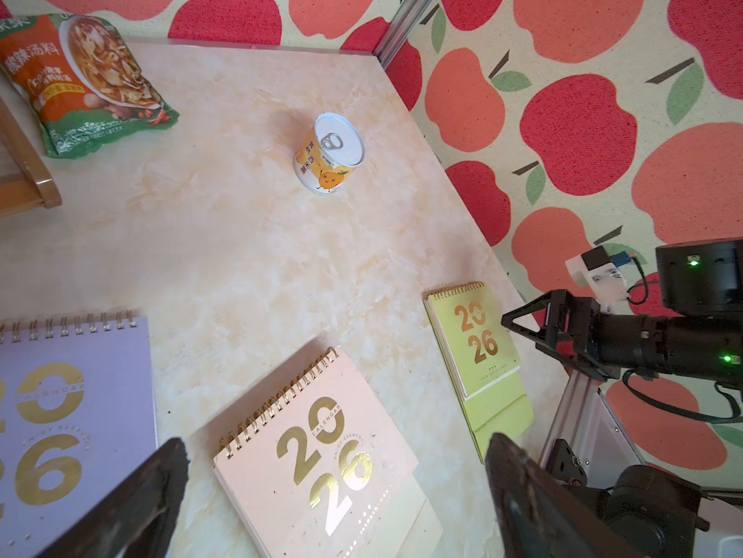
Question: From the camera's point of view, which way should the gripper move to get away from the lilac calendar located at [23, 409], right or left?
Answer: right

Question: For which would a laser rangefinder at the camera measure a shorter light flight time: the yellow-green calendar located at [478, 349] or the lilac calendar located at [23, 409]?
Answer: the lilac calendar

Question: Suppose the lilac calendar located at [23, 409] and the yellow-green calendar located at [478, 349] switched positions. On which side of the lilac calendar located at [23, 409] would the yellow-green calendar located at [478, 349] then be, left or right?
Answer: left

Question: Would the yellow-green calendar located at [478, 349] need a longer hook than the lilac calendar located at [23, 409] to pull it in to the camera?
Answer: yes

